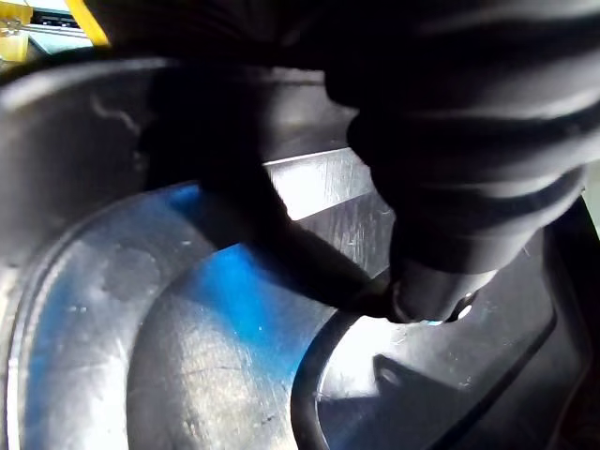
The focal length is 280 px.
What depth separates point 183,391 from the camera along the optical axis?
0.225ft

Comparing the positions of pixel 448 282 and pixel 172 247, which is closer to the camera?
pixel 448 282

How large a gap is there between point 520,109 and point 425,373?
99mm

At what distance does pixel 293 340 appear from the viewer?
0.086 meters

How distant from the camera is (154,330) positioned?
0.073 metres

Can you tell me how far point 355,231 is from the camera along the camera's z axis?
105 millimetres

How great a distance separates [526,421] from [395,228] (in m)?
0.185

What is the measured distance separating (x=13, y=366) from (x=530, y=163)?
0.102 metres

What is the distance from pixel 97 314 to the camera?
0.059 meters

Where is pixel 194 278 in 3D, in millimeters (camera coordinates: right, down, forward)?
(-36, 14, 90)

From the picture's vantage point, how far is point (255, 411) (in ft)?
0.249

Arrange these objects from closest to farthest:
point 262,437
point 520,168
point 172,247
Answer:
point 520,168 < point 262,437 < point 172,247

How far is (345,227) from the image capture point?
4.11 inches

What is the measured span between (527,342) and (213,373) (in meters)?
0.184

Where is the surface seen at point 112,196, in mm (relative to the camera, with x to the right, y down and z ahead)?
(-48, -9, 69)

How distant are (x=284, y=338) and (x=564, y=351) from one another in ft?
0.652

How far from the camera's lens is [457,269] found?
0.067 meters

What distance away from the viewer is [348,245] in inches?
4.11

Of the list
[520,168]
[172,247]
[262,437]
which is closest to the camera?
[520,168]

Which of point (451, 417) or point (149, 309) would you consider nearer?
point (149, 309)

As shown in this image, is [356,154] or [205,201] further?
[205,201]

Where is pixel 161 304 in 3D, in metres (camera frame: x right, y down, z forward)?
(-0.039, 0.019, 0.075)

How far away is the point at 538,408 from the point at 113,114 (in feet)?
0.799
